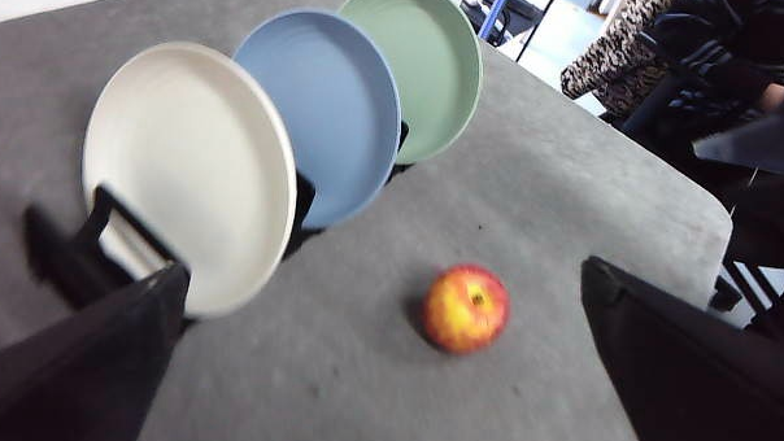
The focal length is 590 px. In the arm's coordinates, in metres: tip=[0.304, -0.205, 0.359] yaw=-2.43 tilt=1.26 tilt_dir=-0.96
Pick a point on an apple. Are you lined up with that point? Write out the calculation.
Apple: at (466, 308)
Going straight down, the gripper lands: below the image
Offset right in the image ≈ 0.154 m
Offset up in the image ≈ 0.223 m
Image right, in the arm's axes = (cos(yaw), sin(yaw)) = (cos(-2.43), sin(-2.43)) = (-0.757, -0.653)
Image up, in the arm's axes = (-sin(yaw), cos(yaw)) = (0.653, -0.757)
Move = offset right × image right + offset up × image up = 0.154 × (-0.757, -0.653) + 0.223 × (0.653, -0.757) = (0.029, -0.269) m
New position = tip + move = (0.304, -0.205) + (0.029, -0.269) = (0.333, -0.474) m
Length of the move = √(0.029² + (-0.269)²) = 0.271 m
Lined up (within 0.02 m)? 0.271 ≥ 0.02, so no
